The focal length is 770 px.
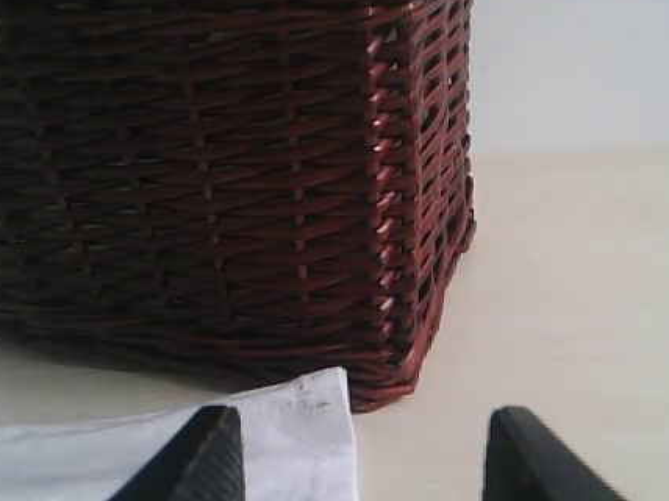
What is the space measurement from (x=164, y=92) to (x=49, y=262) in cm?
14.3

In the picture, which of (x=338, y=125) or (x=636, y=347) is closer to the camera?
(x=338, y=125)

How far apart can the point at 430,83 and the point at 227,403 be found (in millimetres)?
198

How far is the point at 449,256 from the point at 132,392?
0.203m

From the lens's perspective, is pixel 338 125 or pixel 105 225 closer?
pixel 338 125

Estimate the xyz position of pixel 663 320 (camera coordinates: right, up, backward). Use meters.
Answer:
(0.196, -0.042, -0.456)

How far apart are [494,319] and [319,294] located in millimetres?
135

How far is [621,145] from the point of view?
0.676 meters

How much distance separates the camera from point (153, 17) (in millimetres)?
332

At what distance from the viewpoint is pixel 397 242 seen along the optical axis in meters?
0.371

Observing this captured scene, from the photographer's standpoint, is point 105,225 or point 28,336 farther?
point 28,336

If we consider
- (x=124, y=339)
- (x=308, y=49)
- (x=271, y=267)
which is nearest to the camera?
(x=308, y=49)

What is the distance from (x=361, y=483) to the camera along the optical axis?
0.365m

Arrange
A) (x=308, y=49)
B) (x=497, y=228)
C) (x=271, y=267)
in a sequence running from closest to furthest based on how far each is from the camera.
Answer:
(x=308, y=49) → (x=271, y=267) → (x=497, y=228)

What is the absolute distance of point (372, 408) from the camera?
0.408 metres

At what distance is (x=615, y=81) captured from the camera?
0.648 metres

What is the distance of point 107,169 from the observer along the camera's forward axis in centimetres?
38.7

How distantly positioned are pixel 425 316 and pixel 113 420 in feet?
0.571

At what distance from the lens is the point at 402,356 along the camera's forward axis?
1.313 ft

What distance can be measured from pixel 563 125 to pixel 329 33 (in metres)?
0.410

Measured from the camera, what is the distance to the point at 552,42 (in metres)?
0.635

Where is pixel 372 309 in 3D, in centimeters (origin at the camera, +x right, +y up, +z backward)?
(1.9, -3.0, -38.6)

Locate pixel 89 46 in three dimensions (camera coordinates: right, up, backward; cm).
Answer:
(-10.9, 9.2, -35.1)
